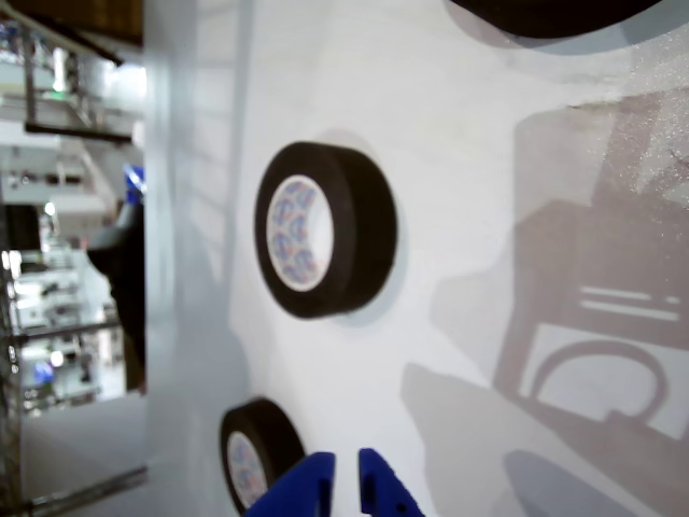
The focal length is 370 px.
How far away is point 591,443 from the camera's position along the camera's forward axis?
0.263 feet

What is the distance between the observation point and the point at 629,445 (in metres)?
0.075

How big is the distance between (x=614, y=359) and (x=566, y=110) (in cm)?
5.1

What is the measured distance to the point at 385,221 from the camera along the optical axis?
0.112 metres

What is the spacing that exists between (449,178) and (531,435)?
0.218 ft

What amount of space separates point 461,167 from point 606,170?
0.031 m

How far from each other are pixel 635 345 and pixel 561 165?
0.125 feet

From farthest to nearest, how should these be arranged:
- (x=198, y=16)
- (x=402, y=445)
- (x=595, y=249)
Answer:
(x=198, y=16) > (x=402, y=445) > (x=595, y=249)

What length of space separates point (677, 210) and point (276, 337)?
6.22 inches

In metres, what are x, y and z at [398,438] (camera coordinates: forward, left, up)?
(0.128, -0.019, -0.060)

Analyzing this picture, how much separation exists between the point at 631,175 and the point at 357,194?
2.51 inches

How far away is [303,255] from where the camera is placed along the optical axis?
144mm

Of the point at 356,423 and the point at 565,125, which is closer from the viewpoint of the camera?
the point at 565,125

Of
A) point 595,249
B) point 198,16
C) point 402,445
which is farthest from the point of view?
point 198,16

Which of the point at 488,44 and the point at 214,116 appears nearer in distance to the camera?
the point at 488,44

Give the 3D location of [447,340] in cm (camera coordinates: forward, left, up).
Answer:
(10.6, -3.0, -2.2)

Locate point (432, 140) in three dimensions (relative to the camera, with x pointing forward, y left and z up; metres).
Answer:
(0.099, -0.024, 0.033)

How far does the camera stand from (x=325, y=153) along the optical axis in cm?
11.5

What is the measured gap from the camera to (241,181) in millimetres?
186

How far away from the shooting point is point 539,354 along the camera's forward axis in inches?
3.40

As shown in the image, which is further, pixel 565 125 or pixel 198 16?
pixel 198 16

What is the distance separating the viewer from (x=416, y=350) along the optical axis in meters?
0.115

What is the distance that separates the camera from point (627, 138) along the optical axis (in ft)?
0.222
